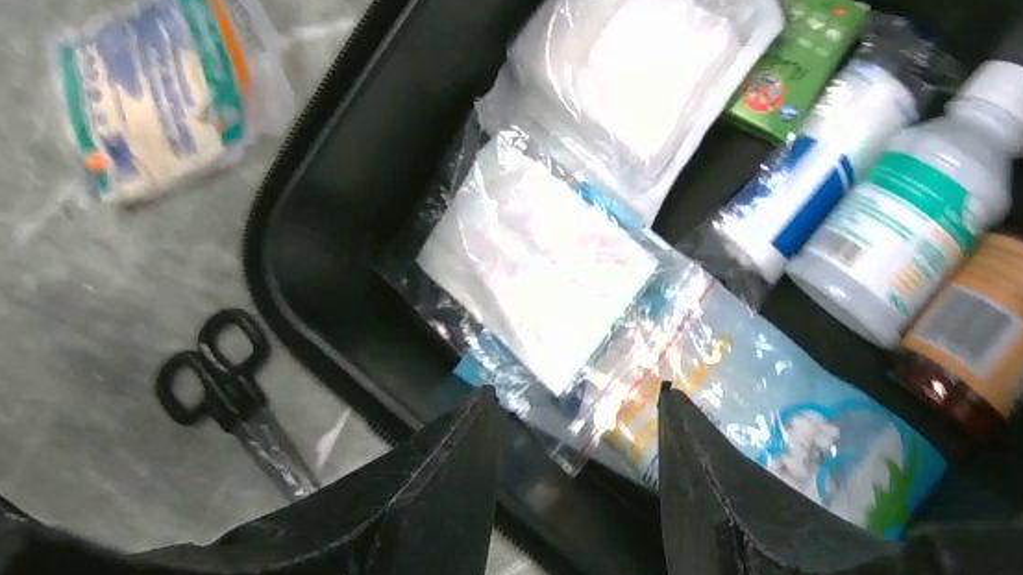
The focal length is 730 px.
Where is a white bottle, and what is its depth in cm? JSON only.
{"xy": [935, 191], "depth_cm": 23.4}
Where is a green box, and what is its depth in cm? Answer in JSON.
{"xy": [787, 80], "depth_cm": 26.6}
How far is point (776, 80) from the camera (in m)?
0.266
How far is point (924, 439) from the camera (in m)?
0.262
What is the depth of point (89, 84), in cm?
34.0
